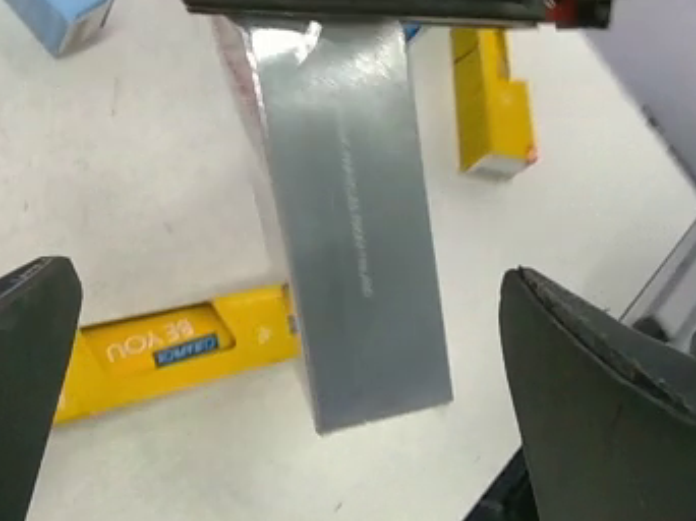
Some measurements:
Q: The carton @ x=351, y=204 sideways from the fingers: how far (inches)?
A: Right: 0.5 in
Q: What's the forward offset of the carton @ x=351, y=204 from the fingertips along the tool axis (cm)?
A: 4.2 cm
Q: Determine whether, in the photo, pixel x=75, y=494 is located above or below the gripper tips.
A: Below
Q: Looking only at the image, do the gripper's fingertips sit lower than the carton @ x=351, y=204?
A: Yes
